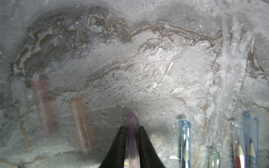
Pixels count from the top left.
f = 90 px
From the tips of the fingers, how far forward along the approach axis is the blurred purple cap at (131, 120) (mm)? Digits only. 5
